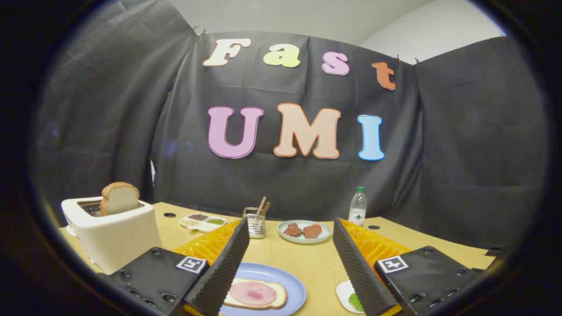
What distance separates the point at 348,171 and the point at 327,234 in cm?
52.3

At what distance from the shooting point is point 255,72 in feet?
3.369

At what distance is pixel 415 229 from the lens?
0.861 m

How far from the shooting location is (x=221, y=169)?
957 millimetres

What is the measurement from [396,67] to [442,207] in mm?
1367

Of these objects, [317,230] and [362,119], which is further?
[362,119]

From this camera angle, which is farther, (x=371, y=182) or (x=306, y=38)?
(x=306, y=38)

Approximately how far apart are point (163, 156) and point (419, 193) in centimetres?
170.8

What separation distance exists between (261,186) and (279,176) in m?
0.117

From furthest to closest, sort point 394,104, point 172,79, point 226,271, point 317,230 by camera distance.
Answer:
point 394,104, point 172,79, point 317,230, point 226,271

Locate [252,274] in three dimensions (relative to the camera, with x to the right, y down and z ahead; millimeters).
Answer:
(-76, 318, 326)

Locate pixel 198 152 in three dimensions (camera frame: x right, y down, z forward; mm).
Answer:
(-486, -36, 949)

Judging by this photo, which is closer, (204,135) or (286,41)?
(204,135)

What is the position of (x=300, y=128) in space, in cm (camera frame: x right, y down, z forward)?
(11.2, -20.1, 100.7)

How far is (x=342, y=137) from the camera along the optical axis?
40.16 inches

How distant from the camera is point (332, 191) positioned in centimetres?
98.4

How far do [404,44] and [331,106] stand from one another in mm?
1672

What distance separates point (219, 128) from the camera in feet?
3.206

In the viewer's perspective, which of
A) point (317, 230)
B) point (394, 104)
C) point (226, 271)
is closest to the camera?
point (226, 271)

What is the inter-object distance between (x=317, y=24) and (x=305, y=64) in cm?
185.8

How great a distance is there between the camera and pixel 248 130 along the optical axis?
989 millimetres

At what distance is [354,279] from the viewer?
7.4cm

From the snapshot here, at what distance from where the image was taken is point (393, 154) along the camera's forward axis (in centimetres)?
98.5
